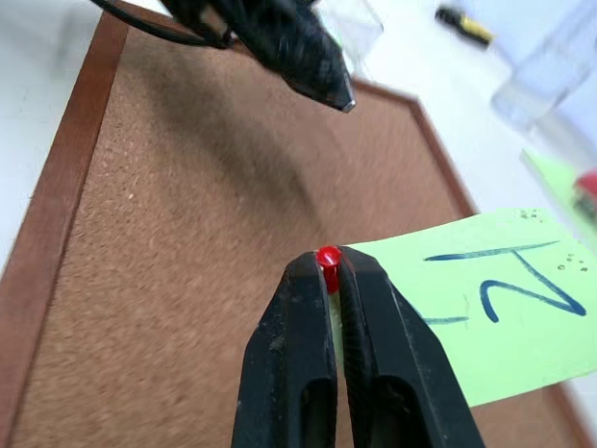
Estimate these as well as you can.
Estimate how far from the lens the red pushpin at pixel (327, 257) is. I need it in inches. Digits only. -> 3.9
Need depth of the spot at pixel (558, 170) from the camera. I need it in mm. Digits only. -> 491
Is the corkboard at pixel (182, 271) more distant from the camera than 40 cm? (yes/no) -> no
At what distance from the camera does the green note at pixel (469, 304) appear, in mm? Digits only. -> 122
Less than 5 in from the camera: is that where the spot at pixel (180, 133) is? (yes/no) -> no
